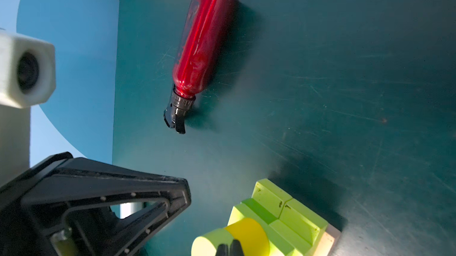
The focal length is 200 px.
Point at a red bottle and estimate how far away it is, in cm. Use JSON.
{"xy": [213, 4], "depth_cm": 20.0}
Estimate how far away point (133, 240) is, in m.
0.118
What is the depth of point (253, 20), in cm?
21.0
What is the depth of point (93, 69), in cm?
56.1
